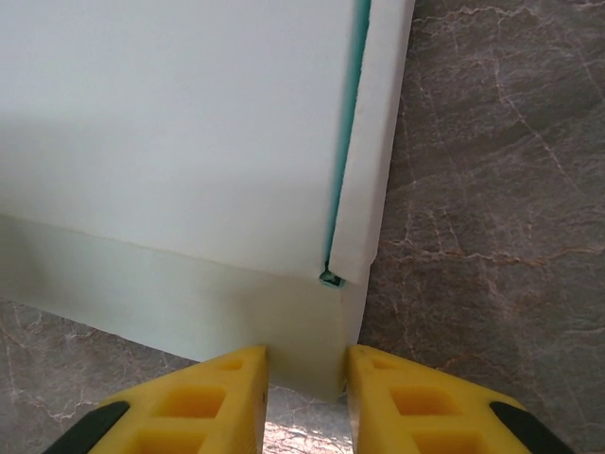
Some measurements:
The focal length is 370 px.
In terms of distance to the camera, between the spot at pixel 433,20 and the spot at pixel 155,149 the larger belongs to the spot at pixel 433,20.
The spot at pixel 361,153 sits 0.071 m from the camera.
The distance between the lens and the spot at pixel 241,409 is 0.062 m.
